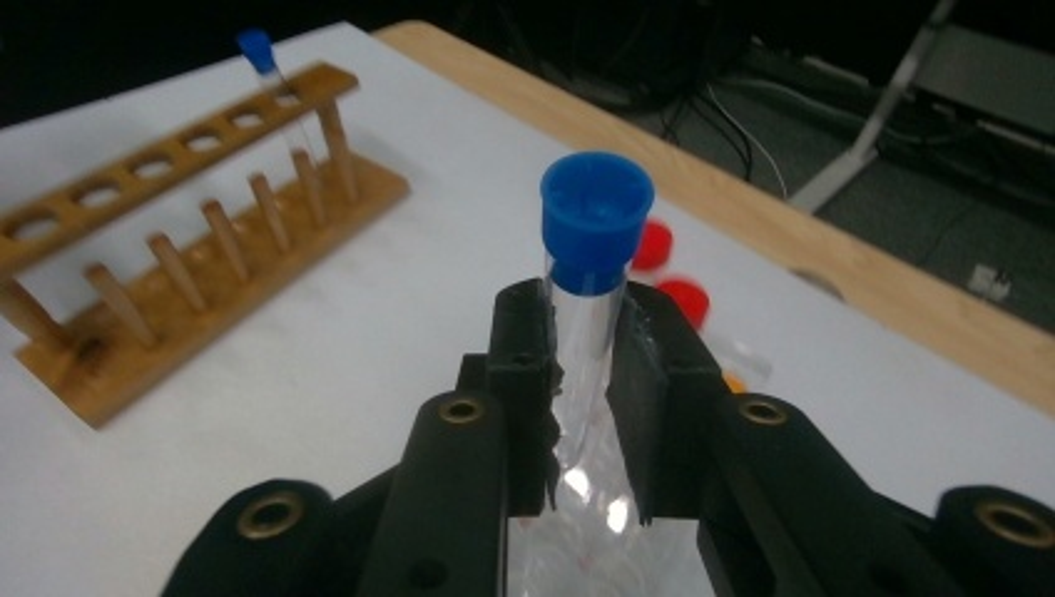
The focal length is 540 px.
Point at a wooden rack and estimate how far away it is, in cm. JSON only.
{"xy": [100, 354], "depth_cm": 28.8}
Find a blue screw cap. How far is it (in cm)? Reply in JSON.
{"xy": [598, 192], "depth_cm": 6.6}
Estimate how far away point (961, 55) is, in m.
1.285
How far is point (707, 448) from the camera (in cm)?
7.6
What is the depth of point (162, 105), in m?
0.479
